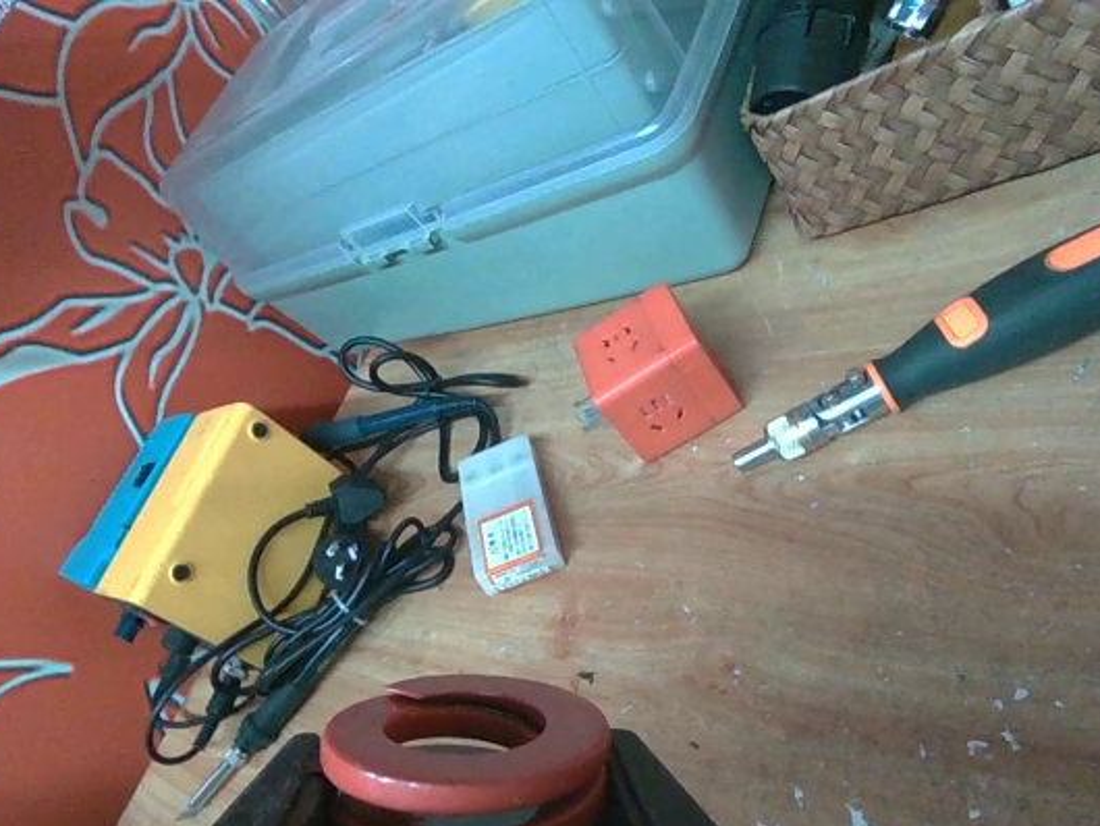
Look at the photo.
Comparing how far the yellow-teal box at column 210, row 521 and the orange screwdriver at column 968, row 343 are from the camera, the nearer is the orange screwdriver.
From the viewpoint of this photo, the red cube at column 656, row 378 is 396 millimetres away.
The real width of the red cube at column 656, row 378 is roughly 59 millimetres.
